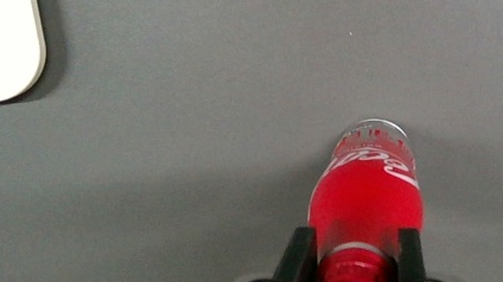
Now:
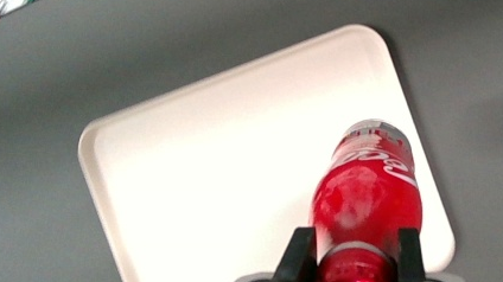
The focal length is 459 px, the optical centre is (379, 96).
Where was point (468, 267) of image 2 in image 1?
[61, 97]
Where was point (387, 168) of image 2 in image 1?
moved
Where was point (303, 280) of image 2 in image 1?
on the gripper
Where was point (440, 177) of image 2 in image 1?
out of view
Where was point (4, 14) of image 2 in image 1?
out of view
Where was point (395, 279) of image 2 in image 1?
on the gripper
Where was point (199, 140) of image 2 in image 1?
out of view
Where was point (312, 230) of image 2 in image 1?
on the gripper
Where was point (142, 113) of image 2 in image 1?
out of view
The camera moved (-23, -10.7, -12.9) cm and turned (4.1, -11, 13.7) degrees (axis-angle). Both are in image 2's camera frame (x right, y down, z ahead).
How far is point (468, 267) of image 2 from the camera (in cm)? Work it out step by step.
In image 1: (61, 97)
Lens distortion: small
With the camera's turn undone = (61, 97) rotated by (-4.1, 11, -13.7) degrees = (187, 186)
Shift in x = 187 − 468 = -281 px
Pixels from centre = 187 − 379 = -192 px
Depth = (focal length × move right − pixels from centre × move ahead) ÷ shift = (459 × (-23) − (-192) × (-12.9)) ÷ (-281) = (-10557 − 2476.8) ÷ (-281) = -13033.8 ÷ (-281) = 46.4 cm
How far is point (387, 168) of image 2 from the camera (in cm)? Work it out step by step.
In image 1: it moved, so can't triangulate
Estimated depth ≈ 18.0 cm
